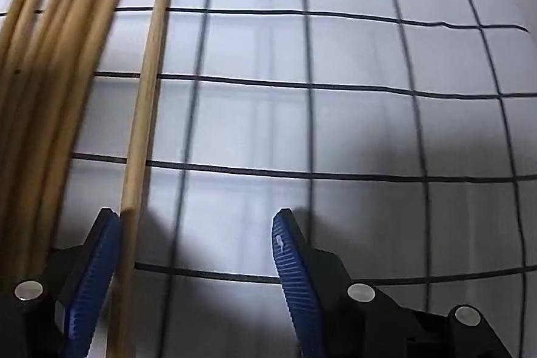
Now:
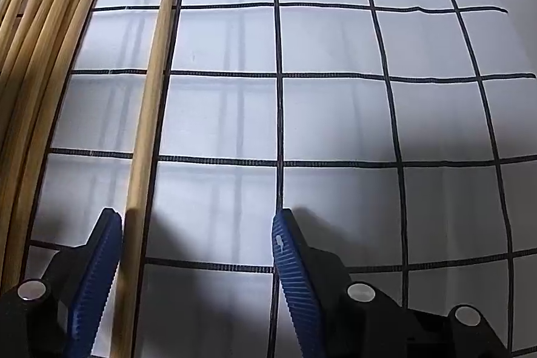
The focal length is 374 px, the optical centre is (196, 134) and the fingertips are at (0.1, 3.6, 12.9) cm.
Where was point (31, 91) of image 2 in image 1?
[54, 91]
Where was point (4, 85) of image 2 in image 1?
[25, 84]
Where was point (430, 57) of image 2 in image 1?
[455, 74]
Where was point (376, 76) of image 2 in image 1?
[402, 91]
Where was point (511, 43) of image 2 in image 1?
[531, 62]
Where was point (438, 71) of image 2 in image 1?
[462, 88]
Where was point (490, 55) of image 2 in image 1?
[511, 74]
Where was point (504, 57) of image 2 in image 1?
[524, 76]
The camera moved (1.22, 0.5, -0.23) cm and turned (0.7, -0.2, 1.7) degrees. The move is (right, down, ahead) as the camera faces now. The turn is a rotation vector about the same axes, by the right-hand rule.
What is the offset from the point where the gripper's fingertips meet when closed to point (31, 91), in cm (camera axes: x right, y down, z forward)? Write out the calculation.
Same point in image 1: (54, 91)
Lens distortion: too large to triangulate
Estimated depth ≈ 15.8 cm
Right of the camera ≈ -7.5 cm
Down from the camera ≈ -2.0 cm
Offset = (right, down, depth) - fingertips = (-7.5, -2.0, 15.8) - (0.1, 3.6, 12.9) = (-7.6, -5.6, 2.9) cm
Between the fingers? no
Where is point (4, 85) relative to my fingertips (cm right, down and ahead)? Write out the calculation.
Same point in image 1: (25, 84)
Lens distortion: too large to triangulate
Estimated depth ≈ 16.2 cm
Right of the camera ≈ -9.3 cm
Down from the camera ≈ -2.4 cm
Offset = (right, down, depth) - fingertips = (-9.3, -2.4, 16.2) - (0.1, 3.6, 12.9) = (-9.4, -6.0, 3.3) cm
Between the fingers? no
